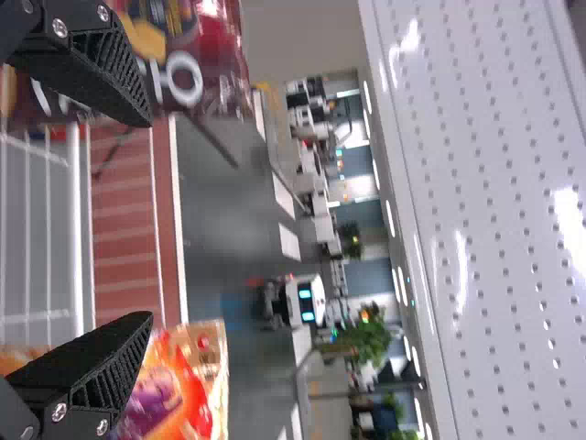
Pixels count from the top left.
Prompt: Estimate the distance from the camera to the spot at pixel (108,69). [mm] A rough figure will do. Digits only.
Response: 117

Prompt: Tell me whether the spot at pixel (140,393) is closer to the camera than the spot at pixel (518,209).
Response: yes

Prompt: In terms of distance to the camera, which is greater: the spot at pixel (527,318) or the spot at pixel (119,90)?
Response: spot at pixel (527,318)

Prompt: What depth does the camera see the spot at pixel (493,333) at, in mm? A rough figure will do. Digits only.
Response: 312

Prompt: For the log: distance between the spot at pixel (518,209) and the spot at pixel (140,393), in mm? A rough figure will do. Digits only.
Response: 357

Prompt: I need the actual distance from the spot at pixel (115,152) to the spot at pixel (119,90), not the on-screen one. [mm] A rough figure will do. Digits only.
Response: 310

Prompt: dist the spot at pixel (527,318) to the spot at pixel (493,333), in mm? A rough figure will do. Digits only.
Response: 32

